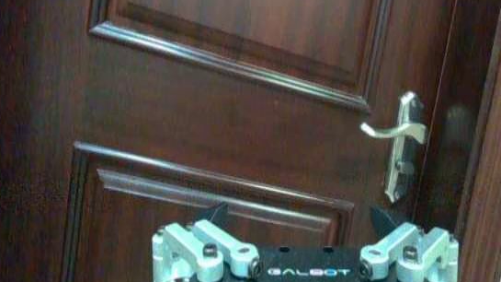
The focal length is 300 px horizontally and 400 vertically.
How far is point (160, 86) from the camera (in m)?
0.45
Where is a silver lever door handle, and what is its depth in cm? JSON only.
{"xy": [414, 130], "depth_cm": 46.6}
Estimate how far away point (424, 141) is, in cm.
47.0
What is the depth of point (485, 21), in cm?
44.0
